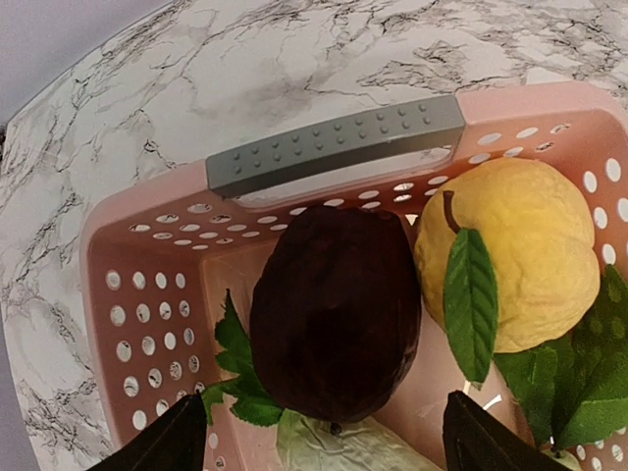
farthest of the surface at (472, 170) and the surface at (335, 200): surface at (335, 200)
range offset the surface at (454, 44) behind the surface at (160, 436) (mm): 105
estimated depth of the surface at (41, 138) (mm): 242
